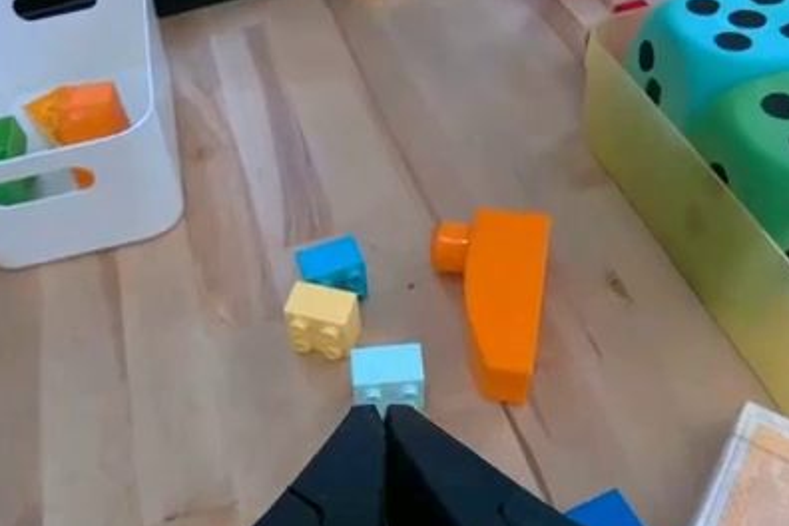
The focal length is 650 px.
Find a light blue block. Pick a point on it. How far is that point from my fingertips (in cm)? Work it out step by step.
Where the fingertips would meet: pixel (391, 441), depth ≈ 10.9 cm
Light blue block: pixel (391, 375), depth ≈ 28.6 cm
Ahead = object depth - fingertip depth = 28.6 - 10.9 = 17.7 cm
Right of the fingertips ≈ 1.7 cm
Down from the fingertips ≈ 0.1 cm
Total distance = √(ahead² + right² + down²) = √(17.7² + 1.7² + 0.1²) = 17.8 cm
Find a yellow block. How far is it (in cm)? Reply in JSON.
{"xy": [323, 319], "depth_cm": 30.8}
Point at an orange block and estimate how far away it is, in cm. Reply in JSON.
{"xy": [503, 293], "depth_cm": 30.4}
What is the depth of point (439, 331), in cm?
33.3
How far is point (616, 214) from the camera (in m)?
0.364
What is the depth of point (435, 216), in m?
0.377
